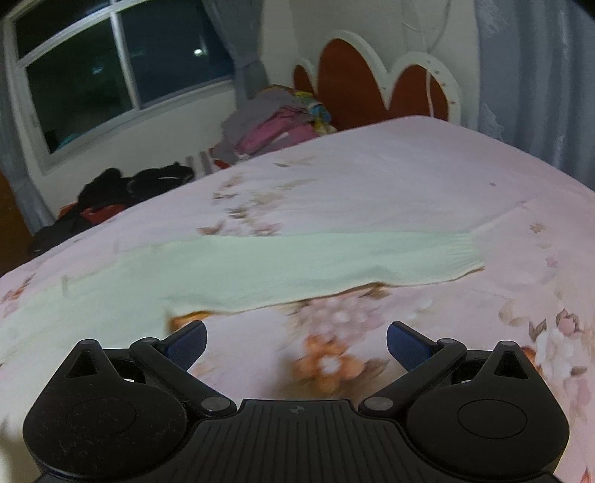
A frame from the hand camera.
Please tell me the depth of pixel (379, 368) as seen from the camera.
[1] 435 mm
[2] 212 mm
[3] 104 mm
Answer: 2
distance camera pixel (276, 379)
[1] 335 mm
[2] 221 mm
Answer: 2
What depth does the camera see pixel (534, 222) at?
[1] 177 mm
[2] 104 mm
[3] 302 mm
Answer: 3
Between pixel (316, 63) and pixel (276, 379), how far is it?
[1] 1761 mm
[2] 1165 mm
Answer: 1
Where along the depth axis is pixel (177, 143), counting from the camera?
[1] 1061 mm
[2] 1732 mm
Answer: 2
I need the depth offset of pixel (316, 63) relative to pixel (415, 342), please.
[1] 678 mm
[2] 1306 mm
Answer: 2
